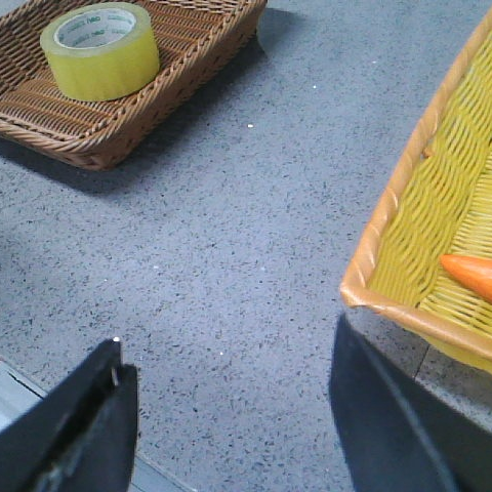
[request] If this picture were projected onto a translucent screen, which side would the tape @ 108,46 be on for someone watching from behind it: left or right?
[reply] right
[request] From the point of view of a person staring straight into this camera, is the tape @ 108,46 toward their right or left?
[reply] right
